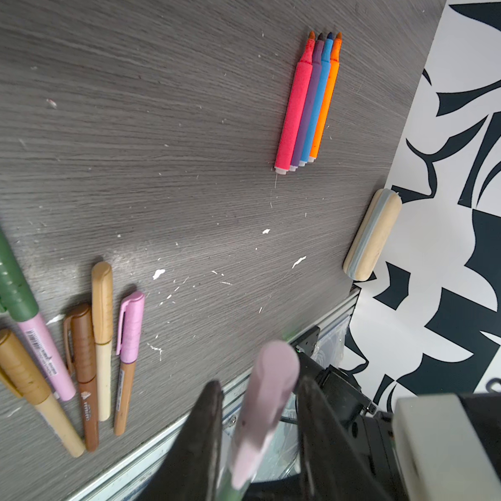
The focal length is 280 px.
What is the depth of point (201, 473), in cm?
6.6
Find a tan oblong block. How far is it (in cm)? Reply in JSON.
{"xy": [370, 235], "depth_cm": 53.7}
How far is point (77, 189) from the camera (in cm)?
17.0
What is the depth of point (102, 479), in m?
0.272
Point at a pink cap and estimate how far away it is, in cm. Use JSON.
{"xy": [270, 390], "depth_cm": 7.5}
